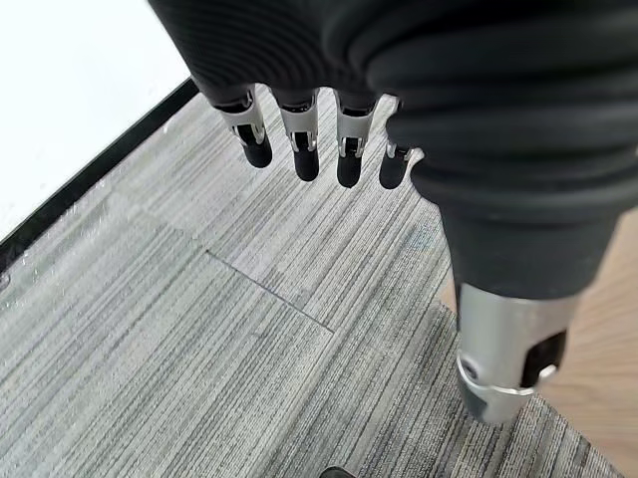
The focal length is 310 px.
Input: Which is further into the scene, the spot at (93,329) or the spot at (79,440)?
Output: The spot at (93,329).
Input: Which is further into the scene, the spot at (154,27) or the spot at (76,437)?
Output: The spot at (154,27).
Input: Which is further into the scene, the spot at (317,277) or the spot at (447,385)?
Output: The spot at (317,277).
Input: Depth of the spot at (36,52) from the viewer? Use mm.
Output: 472 mm.
